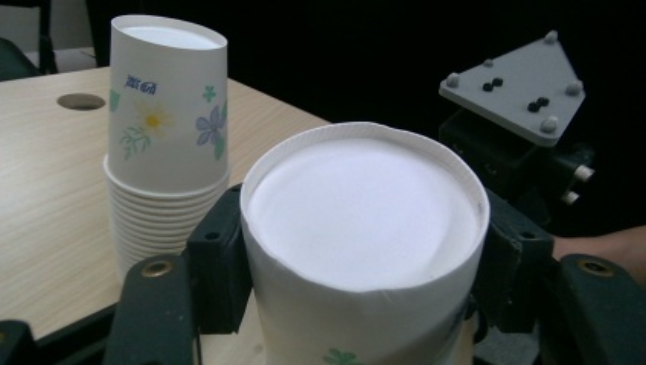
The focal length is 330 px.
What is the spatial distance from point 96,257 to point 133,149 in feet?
0.439

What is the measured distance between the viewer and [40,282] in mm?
223

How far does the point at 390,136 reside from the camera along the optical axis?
9.6cm

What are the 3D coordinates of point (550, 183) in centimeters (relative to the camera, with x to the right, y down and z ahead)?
(11.5, 0.1, 16.5)

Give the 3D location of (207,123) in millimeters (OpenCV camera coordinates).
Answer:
(-61, -31, 176)

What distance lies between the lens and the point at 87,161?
1.093 feet

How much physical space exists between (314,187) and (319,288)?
0.029 metres

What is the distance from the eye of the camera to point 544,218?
0.167 meters

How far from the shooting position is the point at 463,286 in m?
0.069

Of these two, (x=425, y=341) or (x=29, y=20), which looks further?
(x=29, y=20)

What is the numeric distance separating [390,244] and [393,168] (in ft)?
0.079

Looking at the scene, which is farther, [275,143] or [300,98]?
[300,98]

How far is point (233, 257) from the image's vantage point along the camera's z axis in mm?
76

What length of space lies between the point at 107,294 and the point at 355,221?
232 mm

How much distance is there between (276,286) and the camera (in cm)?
7.0

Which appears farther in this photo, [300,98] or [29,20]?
[29,20]

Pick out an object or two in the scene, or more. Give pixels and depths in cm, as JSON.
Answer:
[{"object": "cup", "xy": [366, 221], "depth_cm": 7.6}]

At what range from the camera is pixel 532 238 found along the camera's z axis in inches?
2.80
